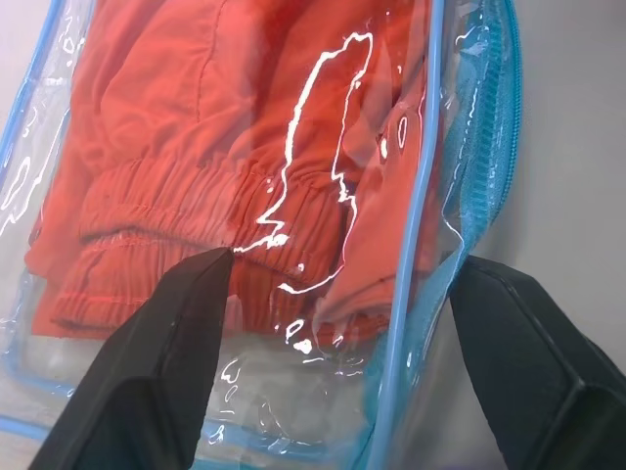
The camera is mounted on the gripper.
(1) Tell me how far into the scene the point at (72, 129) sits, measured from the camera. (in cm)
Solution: The point at (72, 129) sits about 13.7 centimetres away.
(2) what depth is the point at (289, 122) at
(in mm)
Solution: About 113 millimetres from the camera.
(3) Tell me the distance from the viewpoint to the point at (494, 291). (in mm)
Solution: About 76 millimetres from the camera.
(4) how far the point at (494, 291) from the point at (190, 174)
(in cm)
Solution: My estimate is 8.7 centimetres.
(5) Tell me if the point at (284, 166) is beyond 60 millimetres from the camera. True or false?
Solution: True.
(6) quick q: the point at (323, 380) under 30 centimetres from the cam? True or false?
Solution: True.
